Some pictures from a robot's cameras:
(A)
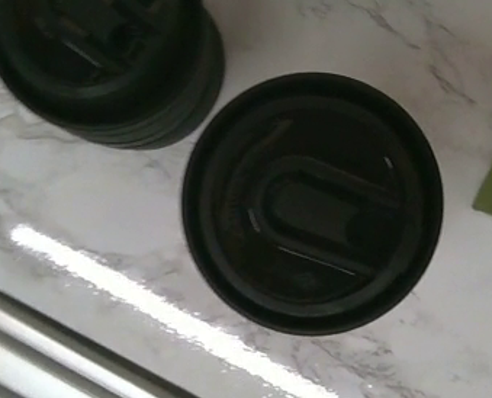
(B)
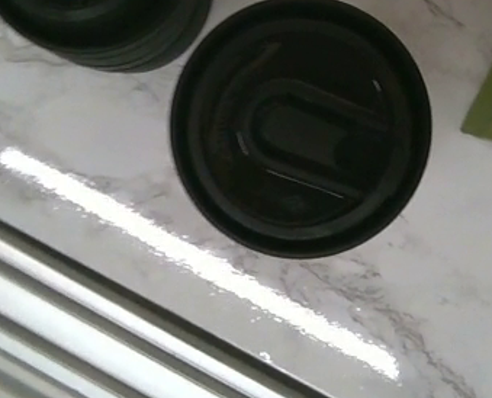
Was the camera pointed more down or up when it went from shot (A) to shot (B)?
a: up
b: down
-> b
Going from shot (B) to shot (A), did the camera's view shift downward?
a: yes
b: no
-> b
